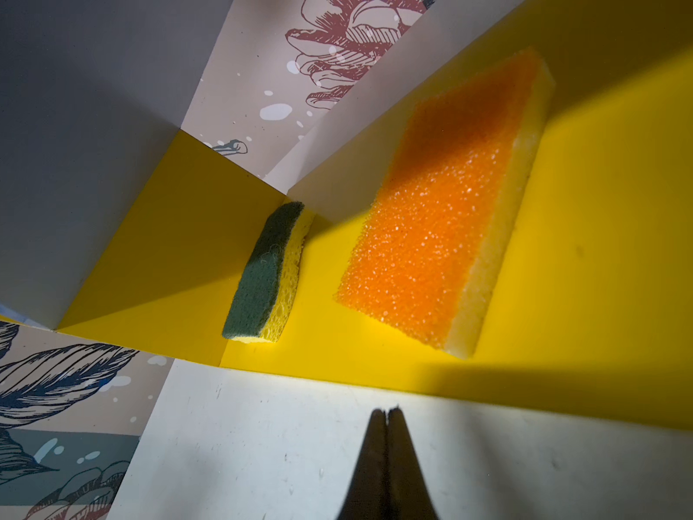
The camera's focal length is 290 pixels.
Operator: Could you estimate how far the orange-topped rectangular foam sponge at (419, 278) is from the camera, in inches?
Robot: The depth is 4.4 in.
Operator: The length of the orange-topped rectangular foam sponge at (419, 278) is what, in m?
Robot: close to 0.113 m
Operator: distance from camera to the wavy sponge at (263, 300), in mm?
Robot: It's 210 mm away.
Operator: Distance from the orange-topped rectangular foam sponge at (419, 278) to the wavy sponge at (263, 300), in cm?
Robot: About 14.3 cm apart.
